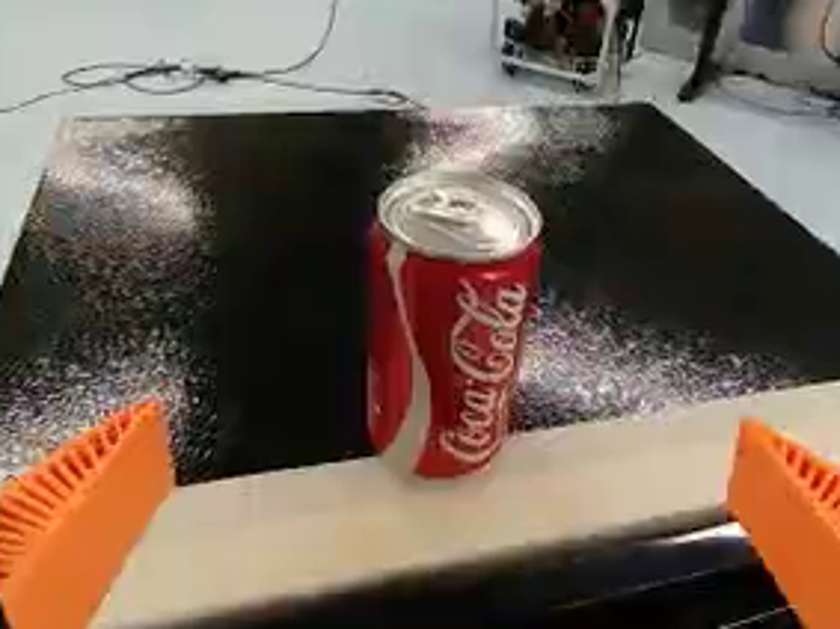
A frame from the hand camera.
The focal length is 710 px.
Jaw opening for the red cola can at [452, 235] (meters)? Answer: around 0.053 meters
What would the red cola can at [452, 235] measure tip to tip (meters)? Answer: around 0.114 meters
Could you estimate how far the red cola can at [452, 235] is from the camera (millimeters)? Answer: around 227 millimeters
